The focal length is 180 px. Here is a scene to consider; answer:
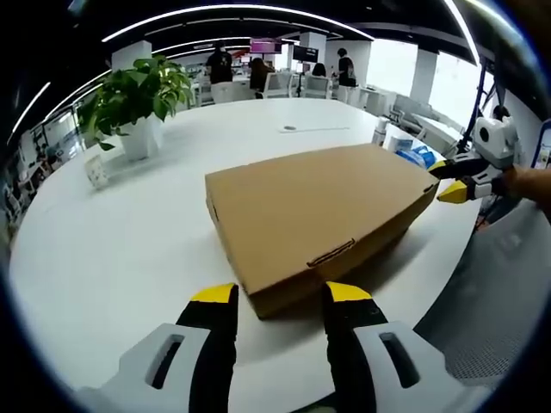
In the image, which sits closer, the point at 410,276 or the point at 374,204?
the point at 374,204

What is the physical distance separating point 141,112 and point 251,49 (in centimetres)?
322.9

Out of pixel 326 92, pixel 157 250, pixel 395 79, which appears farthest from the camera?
pixel 395 79

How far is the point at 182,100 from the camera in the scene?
1.448 feet

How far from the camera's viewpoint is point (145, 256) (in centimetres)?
20.6

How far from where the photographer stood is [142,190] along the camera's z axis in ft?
1.031

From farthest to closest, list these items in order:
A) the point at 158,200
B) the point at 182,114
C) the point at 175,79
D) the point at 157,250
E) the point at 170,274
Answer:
the point at 182,114, the point at 175,79, the point at 158,200, the point at 157,250, the point at 170,274

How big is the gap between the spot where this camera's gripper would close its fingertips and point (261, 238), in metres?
0.029

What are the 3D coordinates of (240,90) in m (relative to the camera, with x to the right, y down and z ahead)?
(-0.675, -1.864, 2.503)

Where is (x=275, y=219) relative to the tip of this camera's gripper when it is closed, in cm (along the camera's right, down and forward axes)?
(-0.3, -3.9, 1.8)

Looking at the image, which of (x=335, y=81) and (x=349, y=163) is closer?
(x=349, y=163)

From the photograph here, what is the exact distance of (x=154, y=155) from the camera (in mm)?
434

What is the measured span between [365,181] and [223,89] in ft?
9.422

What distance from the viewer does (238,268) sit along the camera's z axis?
0.373ft

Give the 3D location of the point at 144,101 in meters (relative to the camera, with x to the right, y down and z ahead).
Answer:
(-0.336, -0.251, 0.294)

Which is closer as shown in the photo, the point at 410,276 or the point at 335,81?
the point at 410,276

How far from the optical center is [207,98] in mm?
2440

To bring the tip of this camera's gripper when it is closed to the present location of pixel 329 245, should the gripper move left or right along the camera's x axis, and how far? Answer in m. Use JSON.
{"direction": "right", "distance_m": 0.036}

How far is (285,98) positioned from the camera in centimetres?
102.3

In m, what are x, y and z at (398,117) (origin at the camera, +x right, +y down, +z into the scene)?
(2.760, -2.075, 3.311)

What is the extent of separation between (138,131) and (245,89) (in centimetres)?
276.9

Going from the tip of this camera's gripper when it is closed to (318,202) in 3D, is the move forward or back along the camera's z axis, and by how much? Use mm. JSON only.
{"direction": "forward", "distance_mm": 32}

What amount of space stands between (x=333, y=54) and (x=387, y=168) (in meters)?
7.194

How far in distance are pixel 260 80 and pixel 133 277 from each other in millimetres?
2815

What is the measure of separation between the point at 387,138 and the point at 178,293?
0.807m

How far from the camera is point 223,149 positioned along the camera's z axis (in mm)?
447

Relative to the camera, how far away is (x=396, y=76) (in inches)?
133.09
